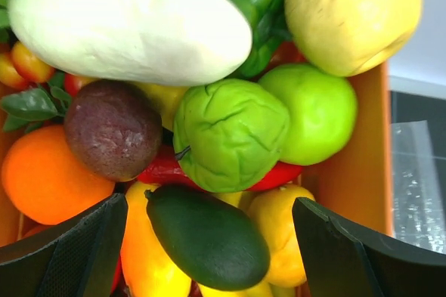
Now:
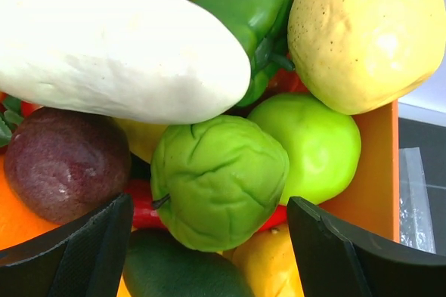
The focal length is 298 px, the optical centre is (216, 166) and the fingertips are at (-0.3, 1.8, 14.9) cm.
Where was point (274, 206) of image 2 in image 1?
[277, 152]
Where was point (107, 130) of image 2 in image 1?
[146, 102]
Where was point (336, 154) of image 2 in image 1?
[332, 112]
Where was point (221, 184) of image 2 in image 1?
[231, 130]
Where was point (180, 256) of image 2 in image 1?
[199, 204]
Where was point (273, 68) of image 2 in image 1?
[275, 41]
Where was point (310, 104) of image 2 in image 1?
[307, 70]
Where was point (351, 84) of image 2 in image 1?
[339, 45]
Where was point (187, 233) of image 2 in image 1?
[204, 176]
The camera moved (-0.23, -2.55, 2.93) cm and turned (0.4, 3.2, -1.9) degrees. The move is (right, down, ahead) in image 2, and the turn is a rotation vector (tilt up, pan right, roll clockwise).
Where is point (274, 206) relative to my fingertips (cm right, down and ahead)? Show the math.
Same point in image 1: (277, 152)
Lens distortion: small
With the camera's turn undone = (277, 152) rotated by (-0.4, -3.2, 1.9) degrees = (260, 156)
Disparity in y = 156 - 206 = -50 px
Pixels from centre = 156 - 166 = -10 px
Depth = (focal length × move down - pixels from centre × move ahead) / disparity = (298 × (-2.55) - (-10) × 2.93) / (-50) = (-759.9 - (-29.3)) / (-50) = -730.6 / (-50) = 14.6 cm
Right of the camera = (x - centre x) × depth / focal length = (274 - 216) × 14.6 / 298 = 2.8 cm
Down from the camera = (y - centre y) × depth / focal length = (206 - 166) × 14.6 / 298 = 2.0 cm
Offset = (right, down, depth) - fingertips = (2.8, 2.0, 14.6) - (-0.3, 1.8, 14.9) = (3.1, 0.2, -0.3) cm
Between the fingers? maybe
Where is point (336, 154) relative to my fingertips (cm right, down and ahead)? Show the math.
Same point in image 1: (332, 112)
Lens distortion: small
With the camera's turn undone = (332, 112) rotated by (-0.4, -3.2, 1.9) degrees = (315, 119)
Disparity in y = 119 - 154 = -35 px
Pixels from centre = 119 - 166 = -47 px
Depth = (focal length × move down - pixels from centre × move ahead) / disparity = (298 × (-2.55) - (-47) × 2.93) / (-35) = (-759.9 - (-137.71)) / (-35) = -622.19 / (-35) = 17.8 cm
Right of the camera = (x - centre x) × depth / focal length = (336 - 216) × 17.8 / 298 = 7.2 cm
Down from the camera = (y - centre y) × depth / focal length = (154 - 166) × 17.8 / 298 = -0.7 cm
Offset = (right, down, depth) - fingertips = (7.2, -0.7, 17.8) - (-0.3, 1.8, 14.9) = (7.5, -2.5, 2.9) cm
Between the fingers? no
